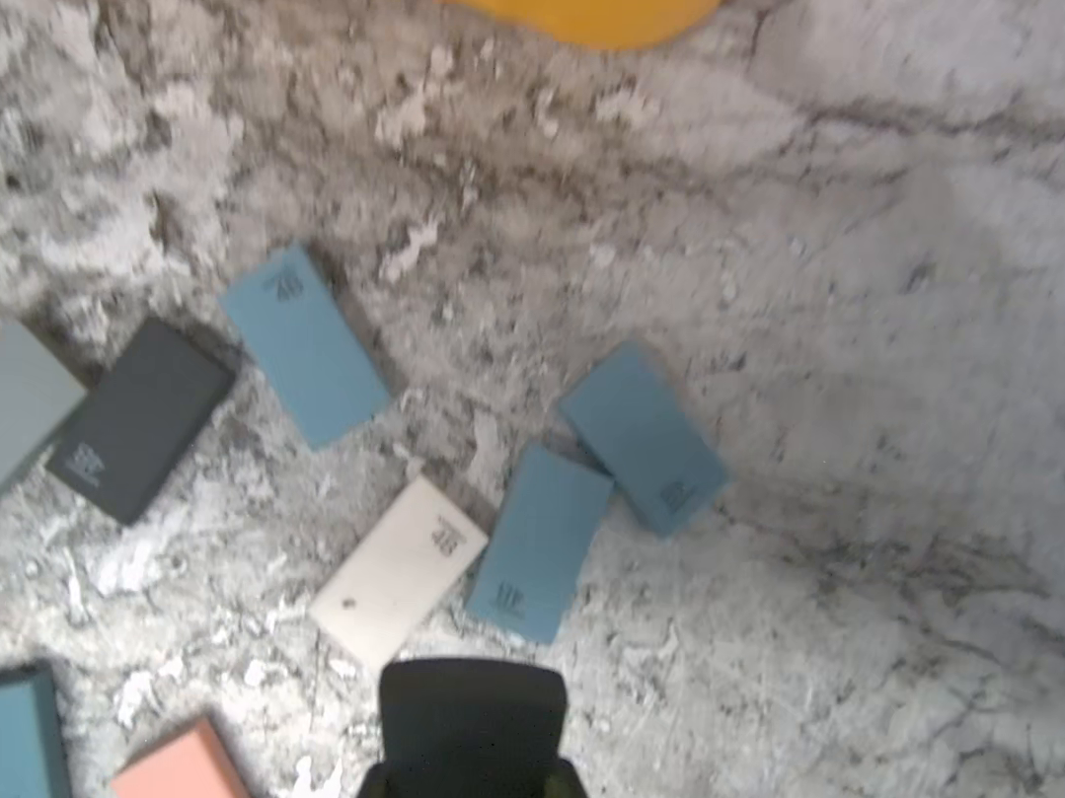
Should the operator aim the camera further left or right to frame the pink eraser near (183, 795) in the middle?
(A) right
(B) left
B
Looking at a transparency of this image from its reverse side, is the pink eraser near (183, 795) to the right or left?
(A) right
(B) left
A
